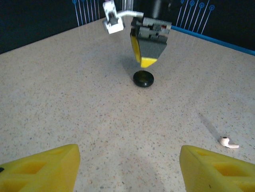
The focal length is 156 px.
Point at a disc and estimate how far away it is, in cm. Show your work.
Pixel: (143, 78)
Edges: (132, 79), (153, 79)
Size in the image = 153 - 132 = 21 px
Real size ≈ 4.9 cm
Distance = focal length × real size / size in the image = 156 × 4.9 / 21 = 36.4 cm
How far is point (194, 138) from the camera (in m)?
0.272
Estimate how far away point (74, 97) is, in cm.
32.7
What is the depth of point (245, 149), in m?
0.261
